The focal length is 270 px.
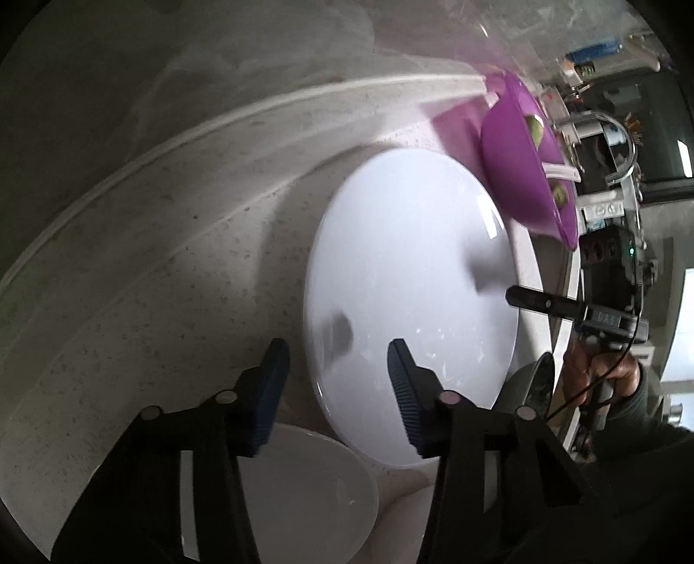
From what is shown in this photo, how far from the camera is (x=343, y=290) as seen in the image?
143 mm

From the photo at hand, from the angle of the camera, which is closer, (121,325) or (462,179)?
(121,325)

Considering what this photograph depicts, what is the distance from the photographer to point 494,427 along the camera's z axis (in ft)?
0.198

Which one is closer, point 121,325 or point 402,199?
point 121,325

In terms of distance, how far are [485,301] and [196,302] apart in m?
0.241

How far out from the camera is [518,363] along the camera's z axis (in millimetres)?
298

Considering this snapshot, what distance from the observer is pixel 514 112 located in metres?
0.178

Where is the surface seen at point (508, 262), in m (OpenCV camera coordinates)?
(0.177, -0.023, 0.242)

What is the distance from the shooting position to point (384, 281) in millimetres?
165

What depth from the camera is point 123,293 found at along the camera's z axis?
9.6 centimetres

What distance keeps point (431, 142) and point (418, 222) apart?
0.110 m

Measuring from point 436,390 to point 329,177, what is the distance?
138 mm

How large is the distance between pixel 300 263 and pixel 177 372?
0.091 meters

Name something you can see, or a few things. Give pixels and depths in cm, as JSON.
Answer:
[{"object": "counter", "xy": [173, 260], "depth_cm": 11.2}]

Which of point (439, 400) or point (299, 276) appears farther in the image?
point (299, 276)

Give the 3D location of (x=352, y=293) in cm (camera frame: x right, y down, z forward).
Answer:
(0.7, 0.5, 14.9)

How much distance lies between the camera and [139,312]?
0.332 feet

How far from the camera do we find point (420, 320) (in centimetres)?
18.5
